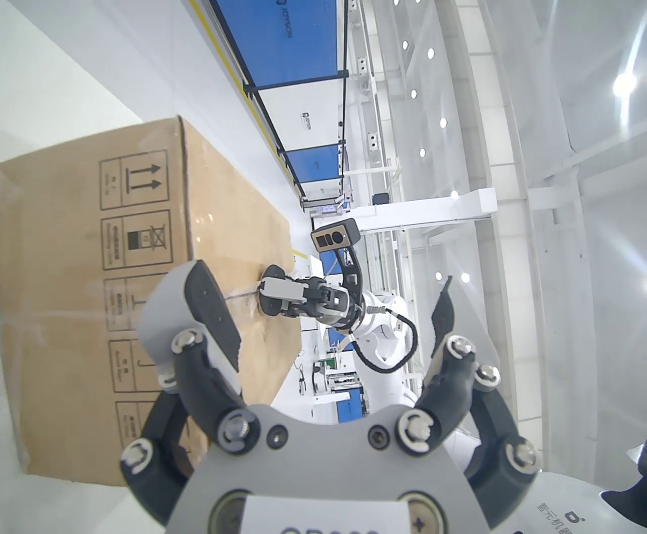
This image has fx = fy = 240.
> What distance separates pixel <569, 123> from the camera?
I'd say 340.3 cm.
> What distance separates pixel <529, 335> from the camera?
I'd say 449.1 cm.
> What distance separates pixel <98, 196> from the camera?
I'd say 14.7 cm.
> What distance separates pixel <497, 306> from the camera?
I'd say 490.8 cm.
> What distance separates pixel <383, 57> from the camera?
I'd say 554.0 cm.
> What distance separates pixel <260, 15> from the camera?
I'd say 180.5 cm.
